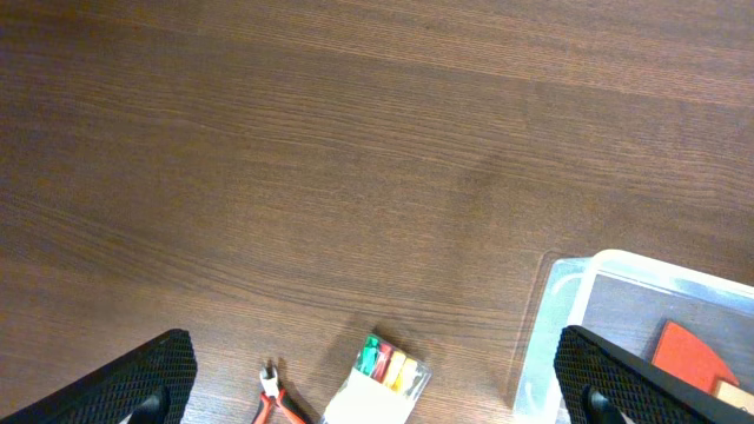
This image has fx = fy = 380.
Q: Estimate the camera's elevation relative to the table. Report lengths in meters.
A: around 0.394 m
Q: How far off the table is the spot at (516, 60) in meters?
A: around 0.000 m
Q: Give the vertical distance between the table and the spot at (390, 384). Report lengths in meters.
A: around 0.025 m
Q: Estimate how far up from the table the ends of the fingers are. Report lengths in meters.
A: around 0.296 m
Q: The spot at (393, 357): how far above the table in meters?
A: around 0.018 m
